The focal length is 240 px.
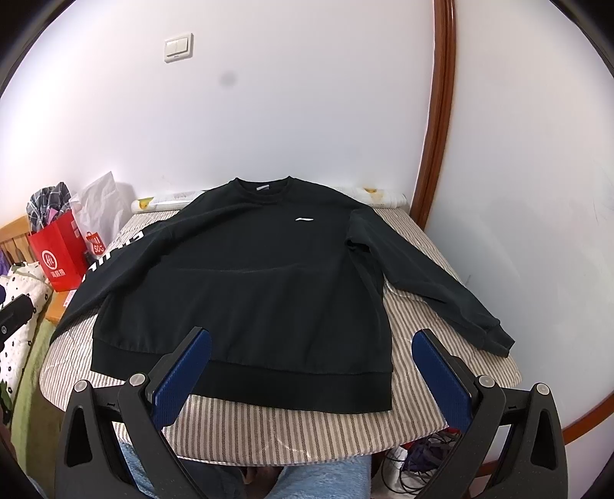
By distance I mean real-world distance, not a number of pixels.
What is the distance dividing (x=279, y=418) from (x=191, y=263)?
0.34 m

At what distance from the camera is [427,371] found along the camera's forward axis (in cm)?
8.8

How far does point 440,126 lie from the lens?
557mm

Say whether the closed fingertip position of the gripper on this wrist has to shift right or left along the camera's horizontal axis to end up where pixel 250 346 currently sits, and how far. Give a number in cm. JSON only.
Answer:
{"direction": "left", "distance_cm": 8.4}

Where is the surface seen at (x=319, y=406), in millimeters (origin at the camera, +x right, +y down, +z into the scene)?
(10, 170, 248)

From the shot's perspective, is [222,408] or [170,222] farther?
[170,222]

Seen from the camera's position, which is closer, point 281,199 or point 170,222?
point 170,222

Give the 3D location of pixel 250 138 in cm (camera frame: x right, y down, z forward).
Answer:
(-18.0, -36.8, 61.3)

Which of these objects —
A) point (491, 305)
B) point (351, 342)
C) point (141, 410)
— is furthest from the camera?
point (491, 305)

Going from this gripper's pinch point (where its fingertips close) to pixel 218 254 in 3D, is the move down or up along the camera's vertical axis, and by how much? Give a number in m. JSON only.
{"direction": "up", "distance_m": 0.056}

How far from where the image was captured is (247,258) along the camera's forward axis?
0.46 meters

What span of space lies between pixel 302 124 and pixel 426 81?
0.44 meters

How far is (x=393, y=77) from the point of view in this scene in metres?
0.53

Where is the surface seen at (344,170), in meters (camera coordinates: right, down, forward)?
(0.101, -0.292, 0.695)

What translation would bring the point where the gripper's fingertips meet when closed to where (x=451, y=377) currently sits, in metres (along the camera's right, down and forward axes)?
(0.050, 0.005, -0.060)

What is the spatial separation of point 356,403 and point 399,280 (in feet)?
0.79

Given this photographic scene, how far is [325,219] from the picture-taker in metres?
0.60

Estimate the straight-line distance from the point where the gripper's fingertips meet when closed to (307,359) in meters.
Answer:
0.18

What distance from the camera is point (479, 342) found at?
31.3 cm

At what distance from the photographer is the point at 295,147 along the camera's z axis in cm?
64.2

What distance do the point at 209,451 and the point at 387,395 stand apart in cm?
22.3

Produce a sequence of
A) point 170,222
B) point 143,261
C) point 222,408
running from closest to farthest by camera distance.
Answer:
point 222,408 → point 143,261 → point 170,222

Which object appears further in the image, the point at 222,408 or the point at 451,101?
the point at 451,101

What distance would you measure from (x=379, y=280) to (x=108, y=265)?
1.988 feet

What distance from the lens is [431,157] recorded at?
628 mm

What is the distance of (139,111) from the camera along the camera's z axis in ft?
1.61

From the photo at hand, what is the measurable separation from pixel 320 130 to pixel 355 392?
65.9 cm
